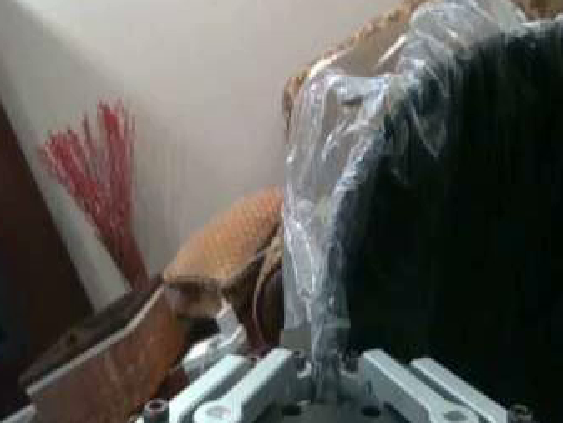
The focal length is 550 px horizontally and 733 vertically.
### Compute the depth of the point at (x=119, y=270) in camera coordinates. In m, please. No need to be exact. Number only.
2.3

### For this image, is the camera closer to the point at (x=406, y=97) or not, when compared with the point at (x=114, y=74)?
Yes.

### I want to know how far the point at (x=443, y=71) is from the camera. In m, please. No need to be exact. Number only.
0.2

### Find the distance between the point at (x=221, y=244) and the camera. In m, please. No need to be exact. Number only.
1.9

### depth from camera for the point at (x=101, y=32)
In m, please. No need to be exact. Number only.
2.3

### need distance the point at (x=221, y=244) to the point at (x=406, y=97)
In m, please. No need to be exact. Number only.
1.7

